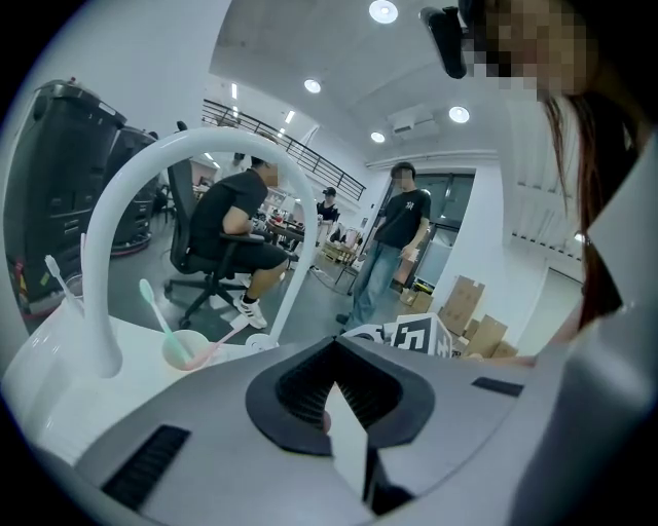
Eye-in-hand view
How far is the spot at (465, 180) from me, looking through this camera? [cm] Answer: Approx. 368 cm
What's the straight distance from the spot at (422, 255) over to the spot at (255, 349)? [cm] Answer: Approx. 511 cm
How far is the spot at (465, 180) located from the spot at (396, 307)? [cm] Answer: Approx. 461 cm
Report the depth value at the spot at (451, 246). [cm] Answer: Approx. 379 cm
